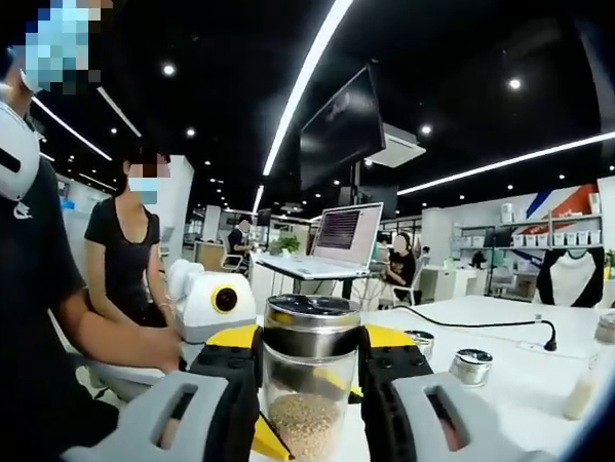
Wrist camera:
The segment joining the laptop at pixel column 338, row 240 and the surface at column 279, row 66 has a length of 242.6 cm.
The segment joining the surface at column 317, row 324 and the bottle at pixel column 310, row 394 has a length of 4.0 cm.
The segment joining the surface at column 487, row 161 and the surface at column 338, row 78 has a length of 331.4 cm.
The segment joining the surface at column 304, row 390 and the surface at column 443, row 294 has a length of 351.4 cm.
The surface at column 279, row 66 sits 206.8 cm from the camera.
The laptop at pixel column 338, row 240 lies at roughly 83.7 cm from the camera.
